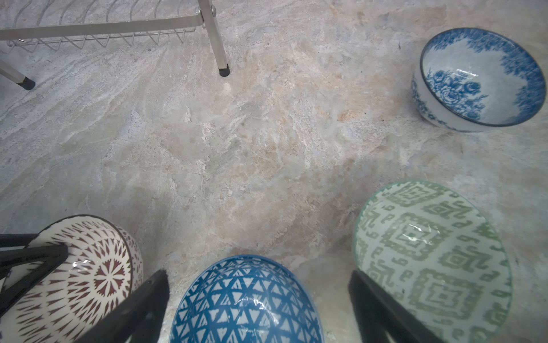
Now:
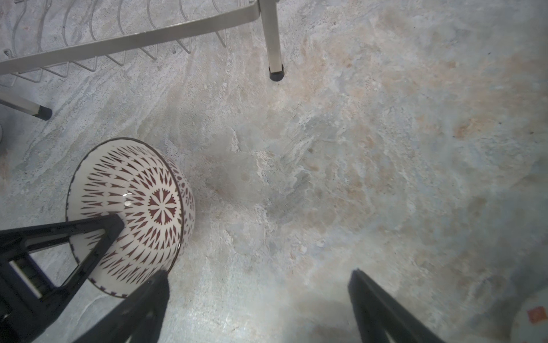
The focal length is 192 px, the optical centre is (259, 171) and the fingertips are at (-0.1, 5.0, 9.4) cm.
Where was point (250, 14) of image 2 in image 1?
[197, 20]
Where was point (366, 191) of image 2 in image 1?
[278, 153]
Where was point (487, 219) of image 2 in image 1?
[354, 172]
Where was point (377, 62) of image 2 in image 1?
[293, 70]
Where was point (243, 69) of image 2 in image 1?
[200, 66]
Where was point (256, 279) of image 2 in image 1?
[191, 215]
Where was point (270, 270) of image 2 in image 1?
[202, 208]
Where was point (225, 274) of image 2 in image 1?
[166, 211]
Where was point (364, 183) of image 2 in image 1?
[277, 147]
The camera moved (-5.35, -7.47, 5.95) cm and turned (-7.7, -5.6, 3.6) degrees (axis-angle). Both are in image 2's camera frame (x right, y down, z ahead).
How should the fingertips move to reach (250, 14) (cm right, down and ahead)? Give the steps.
Same point in image 1: (197, 20)
Lens distortion: small
Corrected for the turn = (197, 20) rotated by (7.7, 5.6, -3.6) degrees = (200, -17)
Disparity in x = 200 − 250 = -50 px
Pixels from centre = 200 − 259 = -59 px
Depth = (focal length × move right − pixels from centre × move ahead) ÷ disparity = (192 × (-5.35) − (-59) × 5.95) ÷ (-50) = (-1027.2 − (-351.05)) ÷ (-50) = -676.15 ÷ (-50) = 13.5 cm
Right of the camera ≈ -0.6 cm
Down from the camera ≈ -10.4 cm
Offset = (right, down, depth) − fingertips = (-0.6, -10.4, 13.5) − (-0.1, 5.0, 9.4) = (-0.5, -15.4, 4.1) cm
Between the fingers? no
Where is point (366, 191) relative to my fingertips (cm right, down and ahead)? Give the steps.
Same point in image 1: (278, 153)
Lens distortion: small
Corrected for the turn = (278, 153) rotated by (7.7, 5.6, -3.6) degrees = (296, 124)
Disparity in x = 296 − 366 = -70 px
Pixels from centre = 296 − 259 = 37 px
Depth = (focal length × move right − pixels from centre × move ahead) ÷ disparity = (192 × (-5.35) − 37 × 5.95) ÷ (-70) = (-1027.2 − 220.15) ÷ (-70) = -1247.35 ÷ (-70) = 17.8 cm
Right of the camera ≈ 9.9 cm
Down from the camera ≈ 1.7 cm
Offset = (right, down, depth) − fingertips = (9.9, 1.7, 17.8) − (-0.1, 5.0, 9.4) = (10.0, -3.3, 8.4) cm
Between the fingers? no
